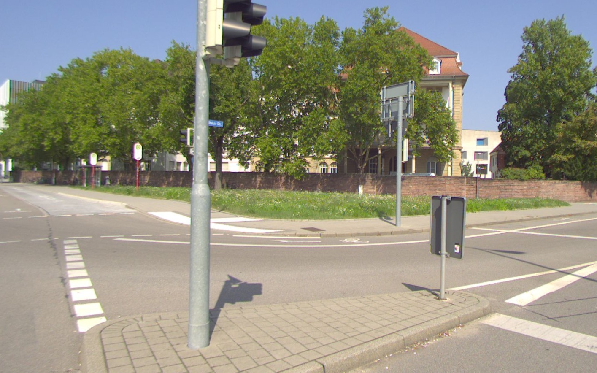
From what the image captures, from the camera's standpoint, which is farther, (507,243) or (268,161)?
(268,161)

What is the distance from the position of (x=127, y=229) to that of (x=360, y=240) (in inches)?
255

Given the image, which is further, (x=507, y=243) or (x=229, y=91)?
(x=229, y=91)

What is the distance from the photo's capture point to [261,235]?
1234 cm

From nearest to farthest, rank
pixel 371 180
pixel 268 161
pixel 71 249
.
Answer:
pixel 71 249, pixel 371 180, pixel 268 161

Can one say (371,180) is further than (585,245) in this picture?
Yes

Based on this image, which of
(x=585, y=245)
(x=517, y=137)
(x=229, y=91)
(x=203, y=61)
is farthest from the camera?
(x=517, y=137)

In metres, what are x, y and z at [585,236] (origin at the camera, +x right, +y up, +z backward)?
(9.11, -1.53, -12.56)

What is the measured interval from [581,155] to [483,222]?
118 feet

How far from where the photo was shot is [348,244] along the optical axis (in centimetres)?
1083

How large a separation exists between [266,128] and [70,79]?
26138 millimetres

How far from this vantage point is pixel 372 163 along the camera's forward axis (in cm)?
5433

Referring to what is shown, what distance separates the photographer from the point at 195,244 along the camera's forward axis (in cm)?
1000

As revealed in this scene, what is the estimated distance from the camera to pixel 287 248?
32.2ft

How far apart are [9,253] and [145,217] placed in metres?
6.75

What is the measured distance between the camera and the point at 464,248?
1009 cm

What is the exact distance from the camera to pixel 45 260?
25.1 feet

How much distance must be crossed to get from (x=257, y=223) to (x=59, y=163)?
73.8 meters

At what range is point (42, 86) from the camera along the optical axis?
211 ft

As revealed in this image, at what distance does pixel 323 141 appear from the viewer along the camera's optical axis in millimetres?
39971

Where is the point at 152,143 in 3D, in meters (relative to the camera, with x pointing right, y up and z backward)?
(-18.92, 5.41, -56.50)

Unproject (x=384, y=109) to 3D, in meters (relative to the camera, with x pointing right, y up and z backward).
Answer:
(3.38, 2.89, -16.16)

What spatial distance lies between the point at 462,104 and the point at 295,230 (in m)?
47.2
